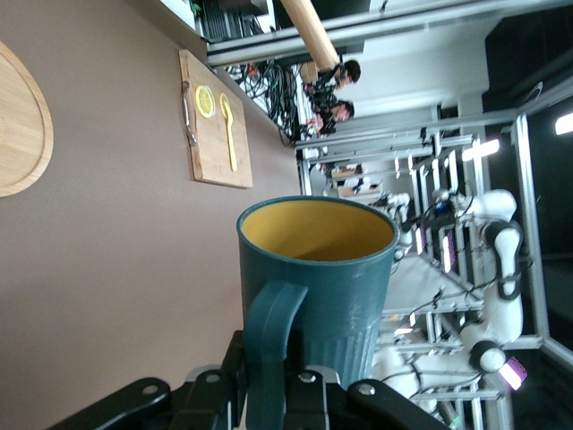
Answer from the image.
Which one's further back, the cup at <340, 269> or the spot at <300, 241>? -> spot at <300, 241>
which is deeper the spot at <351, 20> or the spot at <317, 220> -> spot at <351, 20>
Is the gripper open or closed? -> Partly open, closed around an object.
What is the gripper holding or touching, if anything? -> It is holding a teal mug with a yellow inside.
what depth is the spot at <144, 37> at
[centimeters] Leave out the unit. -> 51.6
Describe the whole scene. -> The view looks sideways across a plain tabletop, with a mug in front of the black gripper and a wooden cutting board with yellow lemon-like pieces on it nearby. Part of a round wooden board shows at the left edge. In the background are metal frames, white robot arms, tangled cables and a couple of people.
